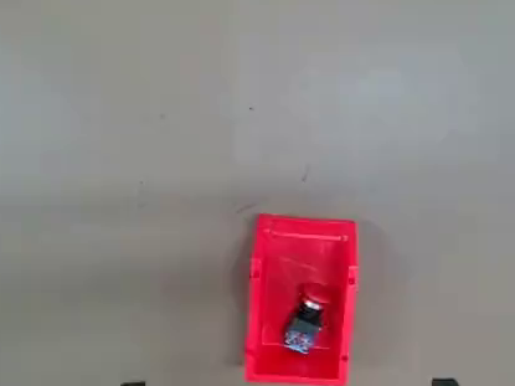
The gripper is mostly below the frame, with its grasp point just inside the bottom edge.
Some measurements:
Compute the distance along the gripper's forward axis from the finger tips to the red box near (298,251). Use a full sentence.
In the pointing direction, the distance still to close between the jaws and the red box near (298,251) is 0.414 metres.
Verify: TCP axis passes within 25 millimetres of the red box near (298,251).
No.
